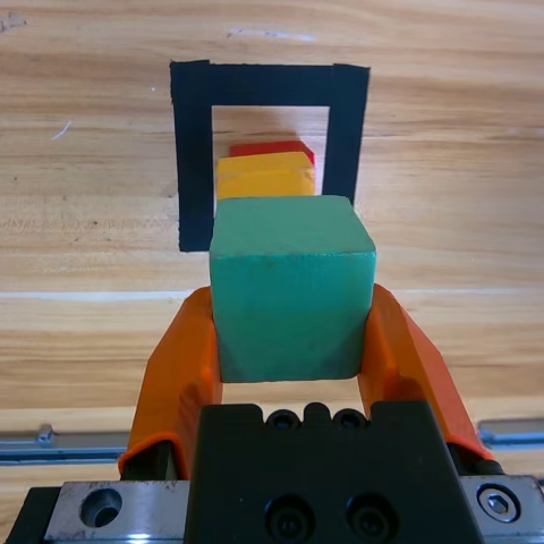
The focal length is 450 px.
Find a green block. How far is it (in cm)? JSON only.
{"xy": [290, 257], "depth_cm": 10.2}
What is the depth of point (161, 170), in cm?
24.6
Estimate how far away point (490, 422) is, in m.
0.344
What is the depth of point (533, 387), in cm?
33.1
